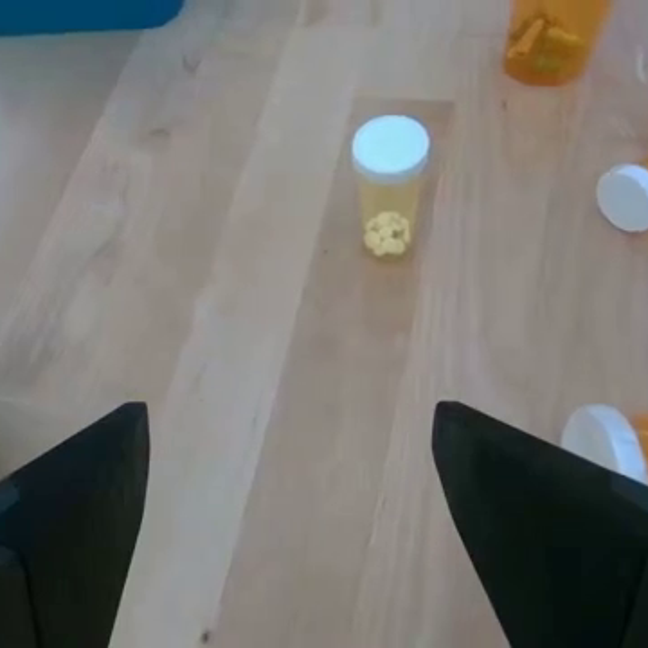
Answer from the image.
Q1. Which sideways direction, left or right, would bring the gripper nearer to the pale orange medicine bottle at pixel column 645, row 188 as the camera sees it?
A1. Right

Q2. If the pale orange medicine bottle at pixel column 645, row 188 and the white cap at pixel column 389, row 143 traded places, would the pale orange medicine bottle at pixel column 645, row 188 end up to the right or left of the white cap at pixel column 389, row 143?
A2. Left

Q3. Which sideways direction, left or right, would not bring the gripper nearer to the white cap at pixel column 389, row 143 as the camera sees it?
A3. Left

